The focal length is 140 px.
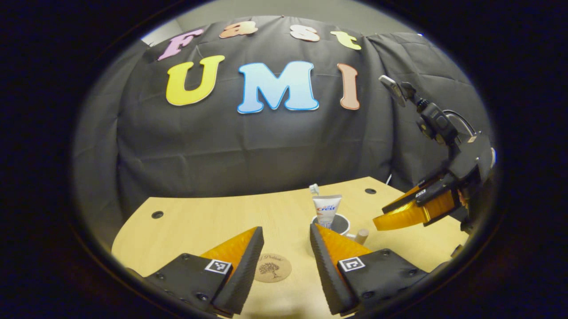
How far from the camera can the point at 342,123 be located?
71.8cm

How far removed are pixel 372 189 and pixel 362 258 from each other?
605 millimetres

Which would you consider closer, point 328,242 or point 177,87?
point 328,242

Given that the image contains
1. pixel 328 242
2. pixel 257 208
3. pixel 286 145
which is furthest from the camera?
pixel 286 145

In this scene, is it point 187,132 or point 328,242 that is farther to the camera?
point 187,132

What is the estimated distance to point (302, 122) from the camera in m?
0.678

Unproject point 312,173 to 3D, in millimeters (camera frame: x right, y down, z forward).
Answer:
(157, 62, 752)

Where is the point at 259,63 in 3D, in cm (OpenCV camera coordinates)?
(-12.5, -60.1, 56.2)

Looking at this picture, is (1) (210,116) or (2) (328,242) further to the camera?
(1) (210,116)

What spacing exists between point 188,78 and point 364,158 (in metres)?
1.170

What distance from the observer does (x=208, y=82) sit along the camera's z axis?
536 mm

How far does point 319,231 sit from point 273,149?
58.5cm

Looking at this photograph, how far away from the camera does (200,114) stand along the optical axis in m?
0.574

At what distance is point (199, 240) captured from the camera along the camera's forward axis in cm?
30.0

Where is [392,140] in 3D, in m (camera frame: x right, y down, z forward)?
(0.805, -0.198, 0.818)

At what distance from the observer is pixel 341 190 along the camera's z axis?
57.6 centimetres

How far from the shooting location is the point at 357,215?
392 millimetres

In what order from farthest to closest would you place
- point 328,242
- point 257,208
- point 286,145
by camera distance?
point 286,145 → point 257,208 → point 328,242

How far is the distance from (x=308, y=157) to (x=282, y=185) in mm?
214

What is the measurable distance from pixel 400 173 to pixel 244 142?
1.020 meters

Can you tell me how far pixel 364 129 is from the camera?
0.754 m

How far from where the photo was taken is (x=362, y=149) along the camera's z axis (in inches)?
30.78

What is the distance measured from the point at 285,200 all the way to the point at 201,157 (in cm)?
46.7
